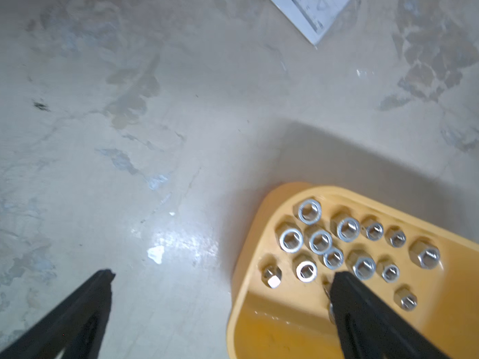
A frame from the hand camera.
To grab the shallow mustard-yellow plastic storage box at pixel x=475, y=308, do I steer left or right?
Answer: Right for the shallow mustard-yellow plastic storage box at pixel x=475, y=308.
Find the gripper-frame vertical offset from the pointing axis to the shallow mustard-yellow plastic storage box at pixel x=475, y=308.
Answer: Should be 0.141 m down.
How much approach distance remains between the fingertips and the shallow mustard-yellow plastic storage box at pixel x=475, y=308?
Answer: 0.073 m in the pointing direction.
